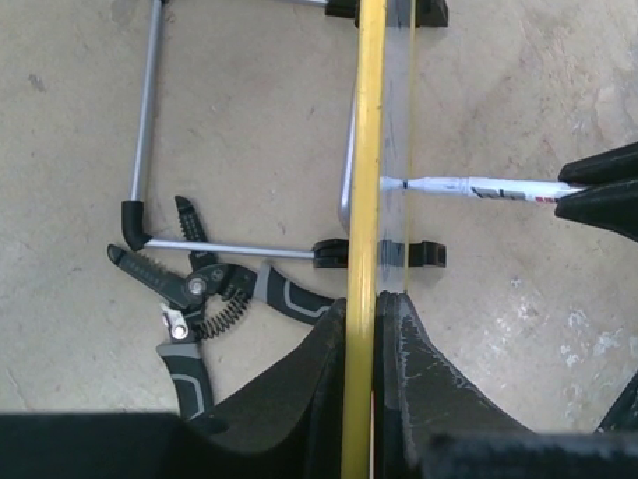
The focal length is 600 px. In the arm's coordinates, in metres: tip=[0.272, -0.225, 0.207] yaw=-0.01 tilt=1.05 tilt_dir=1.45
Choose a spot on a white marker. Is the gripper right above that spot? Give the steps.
White marker: pixel (485, 187)
Spot straight below the gripper: (320, 315)
Error right in the picture ≈ 0.067 m
Error up in the picture ≈ 0.058 m
Picture right, in the arm's axes = (cos(yaw), sin(yaw)) = (cos(-0.01), sin(-0.01)) = (1.000, -0.010)
Picture up, in the arm's axes = (-sin(yaw), cos(yaw)) = (0.010, 1.000)
Move = error right · picture right + error up · picture up = 0.067 · (1.000, -0.010) + 0.058 · (0.010, 1.000) = (0.068, 0.057) m
New position = tip + move = (0.272, -0.225) + (0.068, 0.057) = (0.340, -0.168) m
Distance to move = √(0.068² + 0.057²) = 0.089 m
Lined up (within 0.02 m)? 0.089 ≥ 0.02, so no
